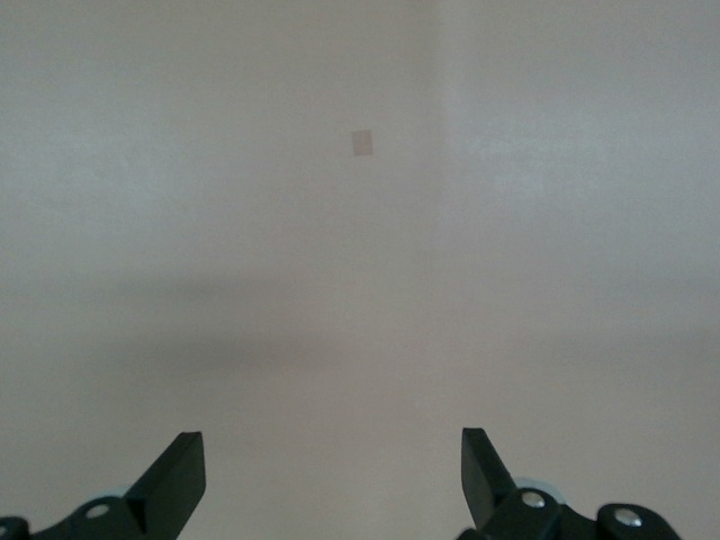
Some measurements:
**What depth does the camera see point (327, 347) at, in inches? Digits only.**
22.4

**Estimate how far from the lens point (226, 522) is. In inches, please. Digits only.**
23.8

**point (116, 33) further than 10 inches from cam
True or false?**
True.

